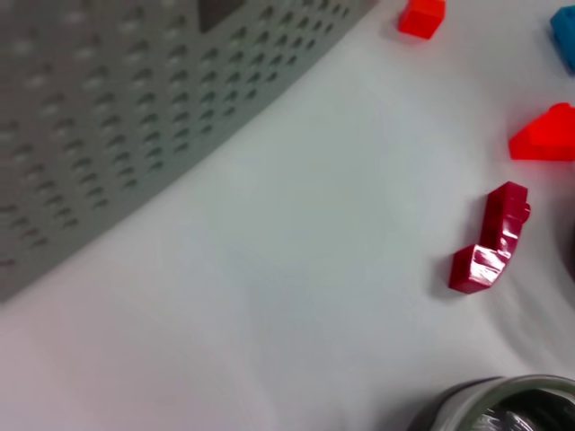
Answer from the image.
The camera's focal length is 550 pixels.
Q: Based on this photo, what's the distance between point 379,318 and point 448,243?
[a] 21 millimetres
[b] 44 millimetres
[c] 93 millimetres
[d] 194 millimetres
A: b
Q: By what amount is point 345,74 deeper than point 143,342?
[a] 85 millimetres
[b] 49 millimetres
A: b
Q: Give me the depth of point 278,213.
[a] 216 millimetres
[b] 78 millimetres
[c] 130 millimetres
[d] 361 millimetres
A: a
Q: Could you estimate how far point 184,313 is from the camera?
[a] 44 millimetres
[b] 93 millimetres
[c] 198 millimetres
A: c
